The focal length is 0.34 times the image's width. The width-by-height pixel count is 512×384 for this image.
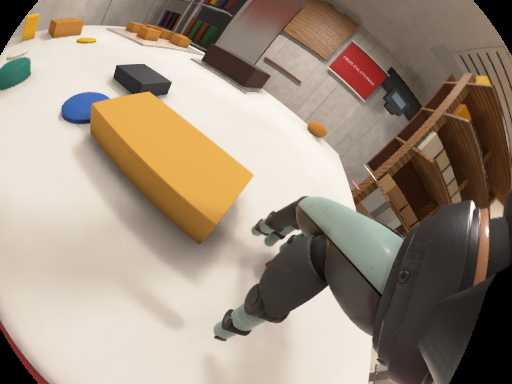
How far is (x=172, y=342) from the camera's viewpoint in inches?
3.89

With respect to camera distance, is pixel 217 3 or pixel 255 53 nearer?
pixel 217 3

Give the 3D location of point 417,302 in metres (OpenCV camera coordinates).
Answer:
(0.035, 0.024, 0.021)

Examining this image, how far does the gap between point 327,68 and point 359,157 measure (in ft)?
7.16

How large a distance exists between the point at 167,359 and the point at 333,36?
4367 mm

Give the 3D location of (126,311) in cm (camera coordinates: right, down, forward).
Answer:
(-10.9, 10.1, 9.4)

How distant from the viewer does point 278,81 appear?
3356mm

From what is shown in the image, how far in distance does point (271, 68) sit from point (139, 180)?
415.6cm

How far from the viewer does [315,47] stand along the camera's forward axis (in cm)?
260.1

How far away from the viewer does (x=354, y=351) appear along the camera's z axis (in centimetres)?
18.1

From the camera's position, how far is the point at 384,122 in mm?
2994

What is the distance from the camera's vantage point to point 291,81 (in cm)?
327.3

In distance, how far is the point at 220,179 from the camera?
196 mm

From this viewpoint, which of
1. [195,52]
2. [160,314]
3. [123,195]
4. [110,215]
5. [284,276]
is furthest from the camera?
[195,52]

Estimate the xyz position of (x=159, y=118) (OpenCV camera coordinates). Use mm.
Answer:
(-130, -99, 196)

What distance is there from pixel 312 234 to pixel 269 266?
27mm

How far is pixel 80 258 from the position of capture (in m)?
0.09

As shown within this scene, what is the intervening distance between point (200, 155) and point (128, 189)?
9.7cm

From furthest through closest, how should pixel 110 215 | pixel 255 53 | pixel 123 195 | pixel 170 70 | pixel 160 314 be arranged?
pixel 255 53 > pixel 170 70 > pixel 123 195 > pixel 110 215 > pixel 160 314

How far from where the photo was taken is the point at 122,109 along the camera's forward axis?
6.40 inches

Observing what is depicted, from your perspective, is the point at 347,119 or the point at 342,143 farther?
the point at 342,143

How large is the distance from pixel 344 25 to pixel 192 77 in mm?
4000

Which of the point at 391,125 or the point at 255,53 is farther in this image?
the point at 391,125
